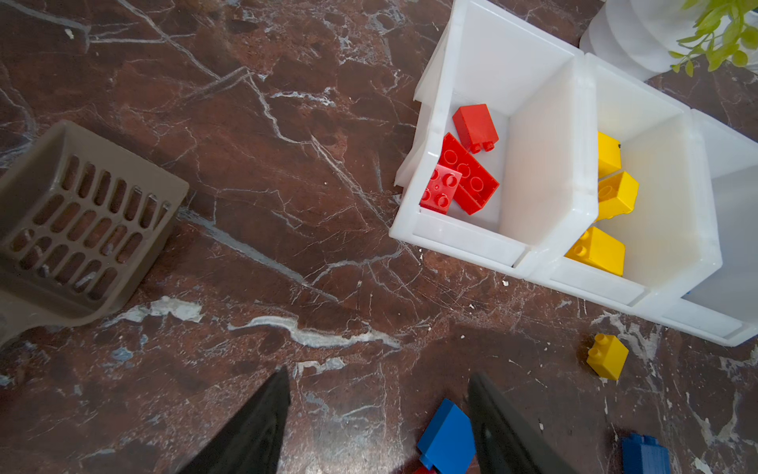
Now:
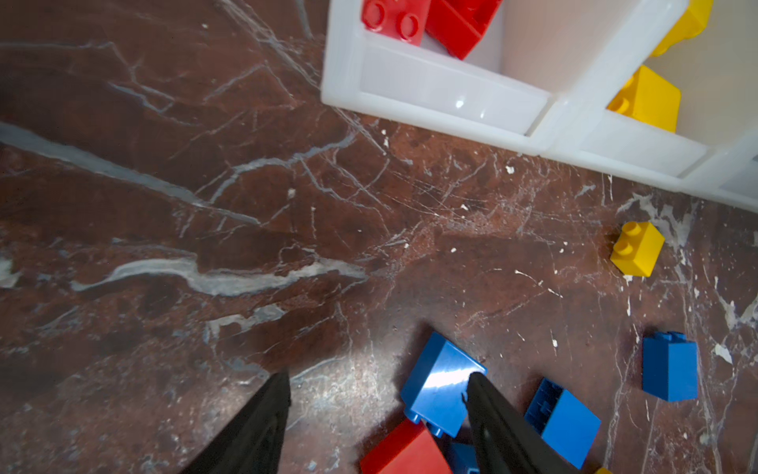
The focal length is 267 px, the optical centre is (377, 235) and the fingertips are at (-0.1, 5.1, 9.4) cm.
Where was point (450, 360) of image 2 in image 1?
[456, 421]
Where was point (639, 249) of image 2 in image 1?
[607, 356]
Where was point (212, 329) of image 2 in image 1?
[299, 368]
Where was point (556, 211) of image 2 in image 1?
[541, 318]
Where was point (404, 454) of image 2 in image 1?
out of view
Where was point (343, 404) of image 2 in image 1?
[375, 443]
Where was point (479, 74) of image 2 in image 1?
[481, 232]
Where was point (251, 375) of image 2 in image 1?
[317, 407]
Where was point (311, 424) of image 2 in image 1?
[351, 454]
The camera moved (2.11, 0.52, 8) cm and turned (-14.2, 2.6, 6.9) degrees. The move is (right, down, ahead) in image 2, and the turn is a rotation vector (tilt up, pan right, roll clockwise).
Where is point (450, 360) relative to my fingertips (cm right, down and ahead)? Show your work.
Same point in image 1: (456, 421)
Lens distortion: small, but non-square pixels can throw off triangulation
Depth ~ 14.4 cm
Right of the camera ~ 3.9 cm
Down from the camera ~ 6.3 cm
Offset = (right, down, depth) - fingertips = (3.9, 6.3, 14.4) - (-0.1, 5.1, 9.4) = (4.0, 1.2, 5.0) cm
If I closed now, would that point be between the fingertips? no
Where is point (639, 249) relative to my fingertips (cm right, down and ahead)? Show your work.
Same point in image 1: (607, 356)
Lens distortion: small
Without the rotation = (607, 356) rotated by (14.2, -2.6, -6.9) degrees = (581, 256)
Parallax in x = 581 - 639 = -58 px
Pixels from centre = 581 - 377 = 204 px
Depth = (focal length * move right - pixels from centre * move ahead) / parallax = (267 * 2.11 - 204 * 8) / (-58) = (563.37 - 1632) / (-58) = -1068.63 / (-58) = 18.4 cm
Right of the camera = (x - centre x) * depth / focal length = (639 - 377) * 18.4 / 267 = 18.1 cm
Down from the camera = (y - centre y) * depth / focal length = (249 - 235) * 18.4 / 267 = 1.0 cm
Offset = (right, down, depth) - fingertips = (18.1, 1.0, 18.4) - (-0.1, 5.1, 9.4) = (18.2, -4.1, 9.0) cm
If I closed now, would that point be between the fingertips? no
